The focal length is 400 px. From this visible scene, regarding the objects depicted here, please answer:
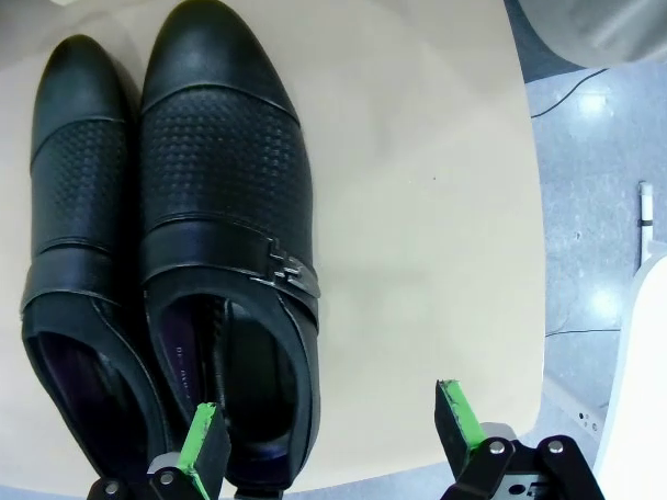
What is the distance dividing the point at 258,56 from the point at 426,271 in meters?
0.159

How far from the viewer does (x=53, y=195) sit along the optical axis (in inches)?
6.94

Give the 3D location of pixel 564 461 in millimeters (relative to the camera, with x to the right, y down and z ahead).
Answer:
(58, 51, 78)

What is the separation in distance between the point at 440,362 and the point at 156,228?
192mm

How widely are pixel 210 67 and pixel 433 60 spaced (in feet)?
0.416

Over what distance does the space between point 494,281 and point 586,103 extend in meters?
1.061

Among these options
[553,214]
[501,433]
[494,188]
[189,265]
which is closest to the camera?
[501,433]

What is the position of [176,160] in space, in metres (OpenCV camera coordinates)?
(-0.075, -0.044, 0.180)

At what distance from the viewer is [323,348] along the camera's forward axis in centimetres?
25.8

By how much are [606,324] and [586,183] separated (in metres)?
0.458

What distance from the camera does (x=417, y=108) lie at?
22.2 centimetres

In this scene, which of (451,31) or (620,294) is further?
(620,294)

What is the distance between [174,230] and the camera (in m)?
0.172

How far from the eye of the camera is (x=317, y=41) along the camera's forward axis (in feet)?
0.716

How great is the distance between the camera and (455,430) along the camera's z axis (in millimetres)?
104

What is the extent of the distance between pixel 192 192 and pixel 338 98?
4.10 inches

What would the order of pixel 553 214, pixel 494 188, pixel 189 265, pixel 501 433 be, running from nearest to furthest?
pixel 501 433
pixel 189 265
pixel 494 188
pixel 553 214

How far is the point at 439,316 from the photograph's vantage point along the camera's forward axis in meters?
0.246

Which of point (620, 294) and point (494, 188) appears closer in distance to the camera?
point (494, 188)

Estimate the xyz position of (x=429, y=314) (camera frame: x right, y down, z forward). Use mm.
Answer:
(61, 40, 247)

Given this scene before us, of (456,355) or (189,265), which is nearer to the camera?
(189,265)

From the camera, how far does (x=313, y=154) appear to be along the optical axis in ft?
0.765

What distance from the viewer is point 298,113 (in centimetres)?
22.9
